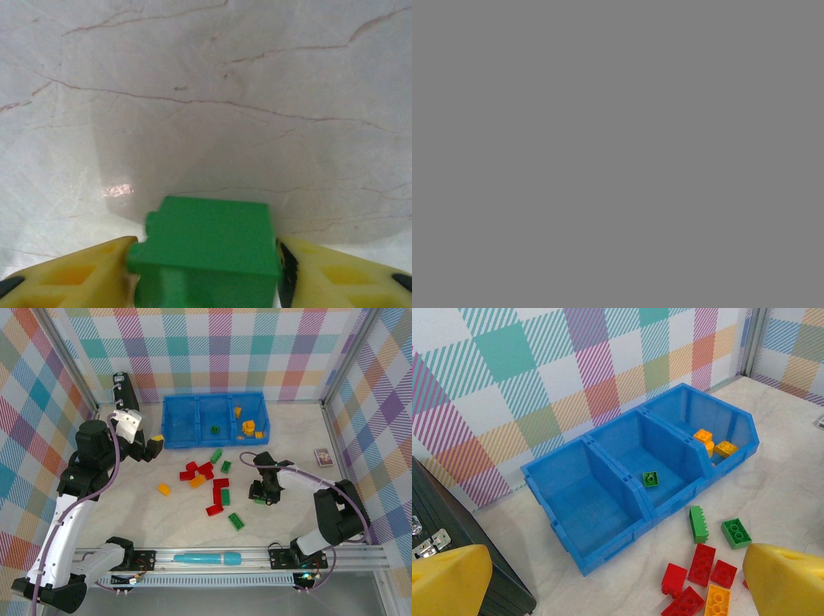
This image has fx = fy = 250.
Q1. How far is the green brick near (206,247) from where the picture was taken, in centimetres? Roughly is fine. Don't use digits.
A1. seven centimetres

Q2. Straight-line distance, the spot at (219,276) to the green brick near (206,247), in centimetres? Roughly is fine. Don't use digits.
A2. one centimetre

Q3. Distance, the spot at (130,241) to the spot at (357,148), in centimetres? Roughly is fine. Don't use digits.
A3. eight centimetres

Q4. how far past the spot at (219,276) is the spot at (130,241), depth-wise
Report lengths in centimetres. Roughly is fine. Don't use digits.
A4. two centimetres

